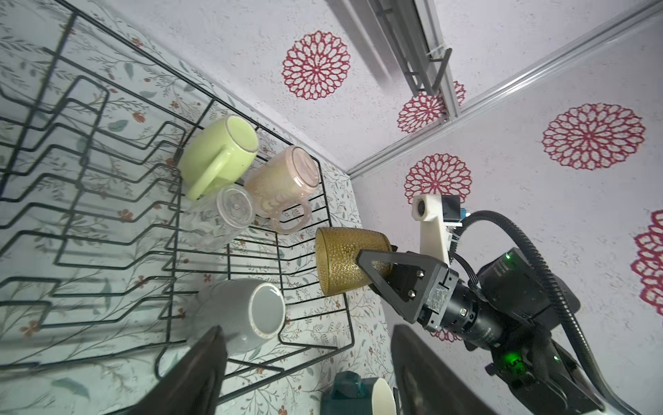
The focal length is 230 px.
Looking at the image, is the amber tumbler at (340, 265) situated on the gripper's left or right?
Answer: right
Would a 250 mm advance of the TCP along its approach vector fall short of the amber tumbler at (340, 265)?
Answer: no
